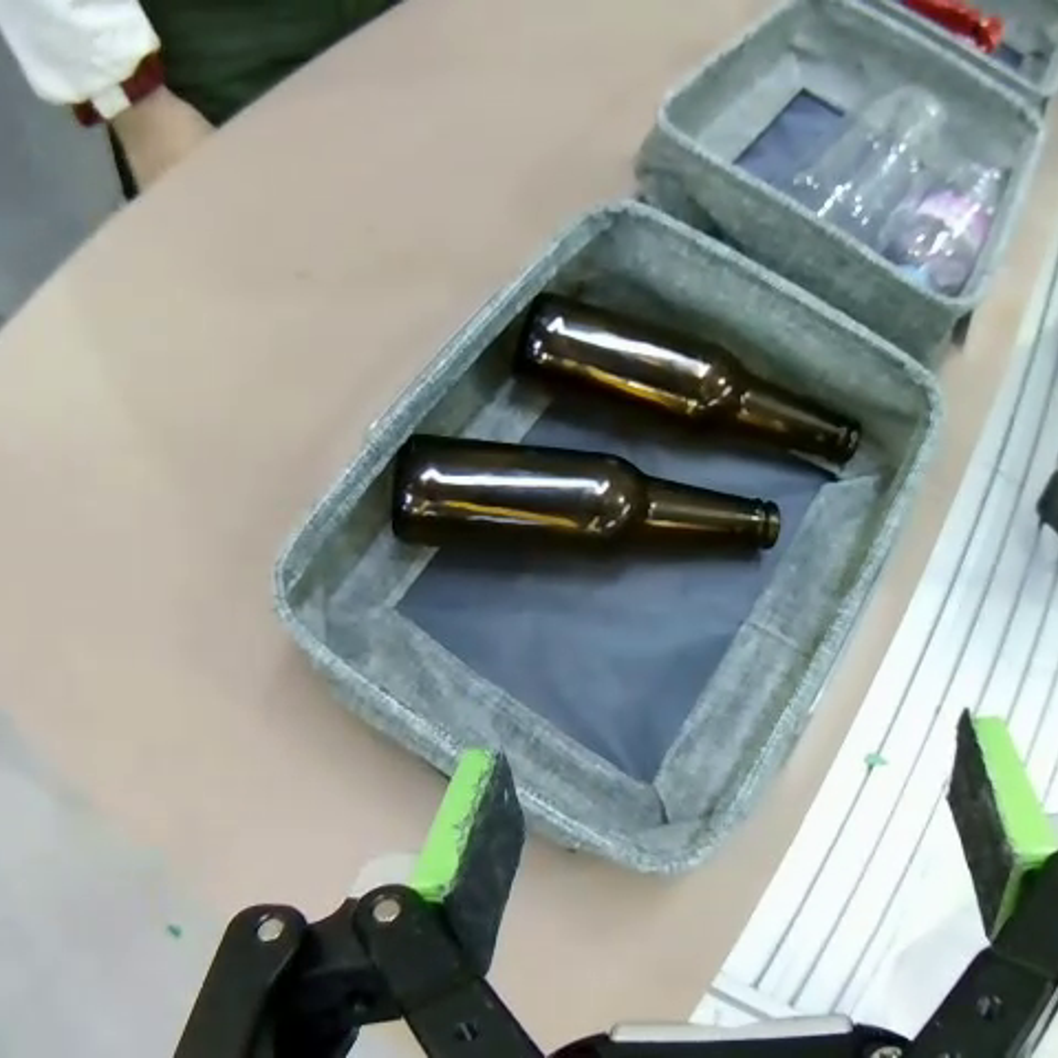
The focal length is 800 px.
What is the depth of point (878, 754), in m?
0.545
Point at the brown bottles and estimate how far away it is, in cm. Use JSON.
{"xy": [580, 497], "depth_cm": 37.5}
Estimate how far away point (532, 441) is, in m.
0.436
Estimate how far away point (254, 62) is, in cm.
59.4
